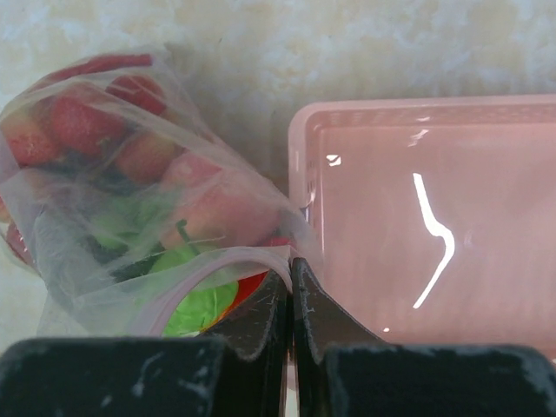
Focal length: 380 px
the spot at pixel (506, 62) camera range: 282 mm
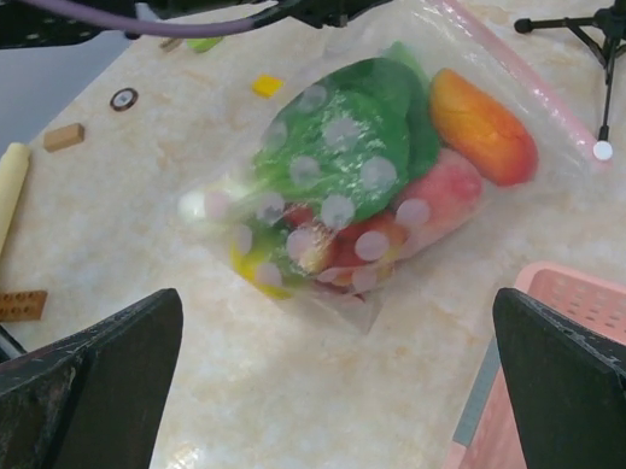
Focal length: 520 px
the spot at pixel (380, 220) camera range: 395 mm
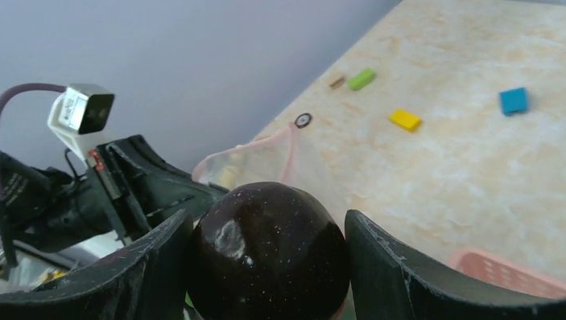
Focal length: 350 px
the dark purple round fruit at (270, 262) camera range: 109 mm
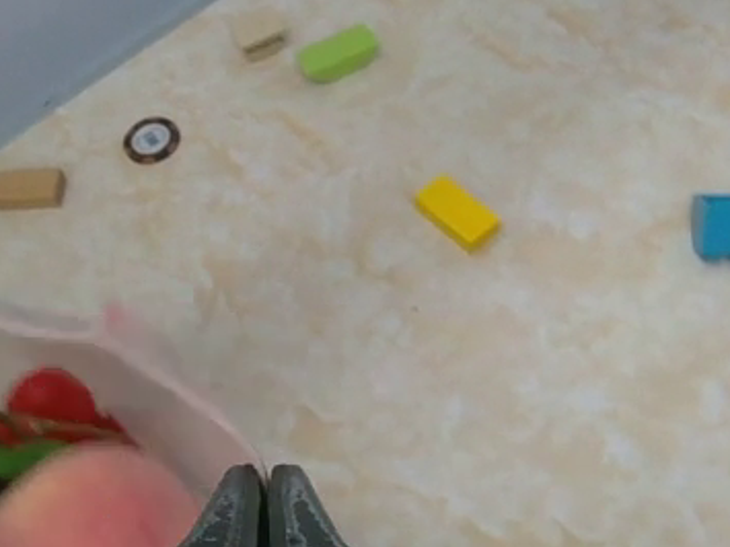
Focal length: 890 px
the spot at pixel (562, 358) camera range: 502 mm
